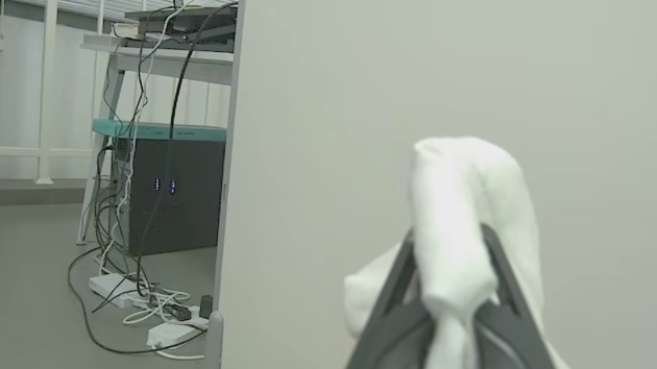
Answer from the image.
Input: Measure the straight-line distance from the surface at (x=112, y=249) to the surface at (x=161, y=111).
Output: Approximately 465 millimeters.
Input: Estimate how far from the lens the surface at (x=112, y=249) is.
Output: Approximately 1801 millimeters.
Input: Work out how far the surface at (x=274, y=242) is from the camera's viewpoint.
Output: Approximately 979 millimeters.
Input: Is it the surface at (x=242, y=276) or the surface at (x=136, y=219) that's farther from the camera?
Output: The surface at (x=136, y=219).
